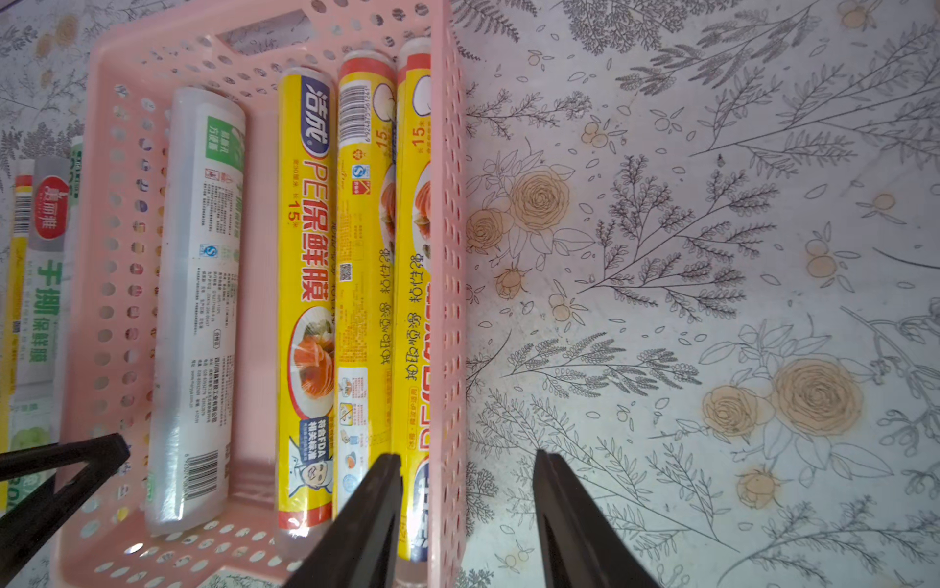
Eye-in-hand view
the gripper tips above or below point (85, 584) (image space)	Above.
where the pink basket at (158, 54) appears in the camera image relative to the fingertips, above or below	Above.
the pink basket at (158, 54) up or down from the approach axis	Up.
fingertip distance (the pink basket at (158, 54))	32.5 cm.
